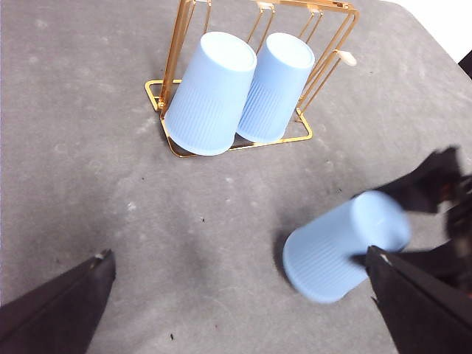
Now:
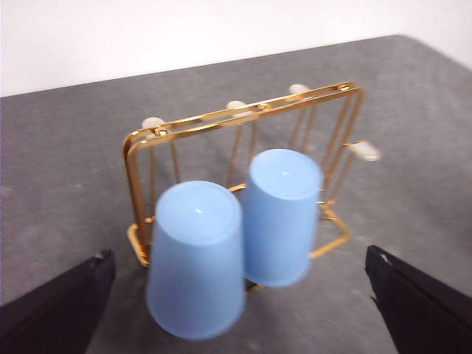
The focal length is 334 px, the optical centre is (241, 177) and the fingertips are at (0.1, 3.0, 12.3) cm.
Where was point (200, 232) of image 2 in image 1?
[228, 62]
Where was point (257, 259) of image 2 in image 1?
[250, 114]
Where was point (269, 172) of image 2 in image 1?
[279, 46]
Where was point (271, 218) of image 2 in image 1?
[272, 80]
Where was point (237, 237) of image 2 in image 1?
[249, 80]
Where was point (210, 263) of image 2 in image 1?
[228, 87]
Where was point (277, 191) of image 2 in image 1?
[283, 58]
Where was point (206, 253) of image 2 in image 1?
[229, 77]
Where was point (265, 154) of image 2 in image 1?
[278, 34]
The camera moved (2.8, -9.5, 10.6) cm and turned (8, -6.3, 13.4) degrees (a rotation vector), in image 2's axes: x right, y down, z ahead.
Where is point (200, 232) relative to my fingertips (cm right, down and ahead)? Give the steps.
Match in image 1: (228, 62)
Lens distortion: small
Corrected for the turn = (228, 62) rotated by (-8, 6.3, -13.4) degrees = (244, 114)
Shift in y = 114 - 232 = -118 px
Pixels from centre = 114 - 177 = -63 px
Depth = (focal length * move down - pixels from centre * move ahead) / shift = (334 * (-9.5) - (-63) * 10.6) / (-118) = (-3173 - (-667.8)) / (-118) = -2505.2 / (-118) = 21.2 cm
Right of the camera = (x - centre x) * depth / focal length = (200 - 241) * 21.2 / 334 = -2.6 cm
Down from the camera = (y - centre y) * depth / focal length = (232 - 177) * 21.2 / 334 = 3.5 cm
From the fingertips = (right, down, depth) - fingertips = (-2.6, 3.5, 21.2) - (0.1, 3.0, 12.3) = (-2.7, 0.5, 8.9) cm
Between the fingers? no
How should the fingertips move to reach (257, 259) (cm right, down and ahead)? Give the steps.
Match in image 1: (250, 114)
Lens distortion: small
Corrected for the turn = (250, 114) rotated by (-8, 6.3, -13.4) degrees = (277, 156)
Shift in y = 156 - 259 = -103 px
Pixels from centre = 156 - 177 = -21 px
Depth = (focal length * move down - pixels from centre * move ahead) / shift = (334 * (-9.5) - (-21) * 10.6) / (-103) = (-3173 - (-222.6)) / (-103) = -2950.4 / (-103) = 28.6 cm
Right of the camera = (x - centre x) * depth / focal length = (257 - 241) * 28.6 / 334 = 1.4 cm
Down from the camera = (y - centre y) * depth / focal length = (259 - 177) * 28.6 / 334 = 7.0 cm
From the fingertips = (right, down, depth) - fingertips = (1.4, 7.0, 28.6) - (0.1, 3.0, 12.3) = (1.3, 4.0, 16.3) cm
Between the fingers? no
